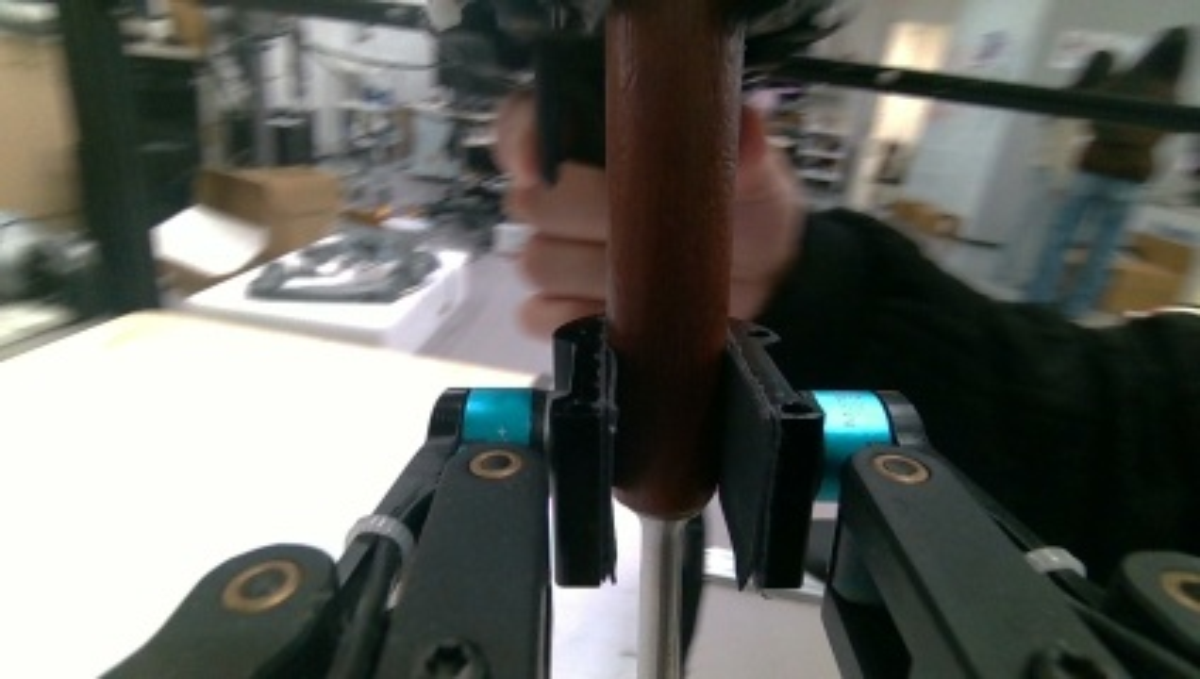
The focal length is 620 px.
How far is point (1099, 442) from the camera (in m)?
0.247
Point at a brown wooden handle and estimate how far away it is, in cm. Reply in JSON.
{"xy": [672, 49], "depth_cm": 8.2}
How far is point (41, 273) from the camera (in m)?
1.964
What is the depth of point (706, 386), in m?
0.094
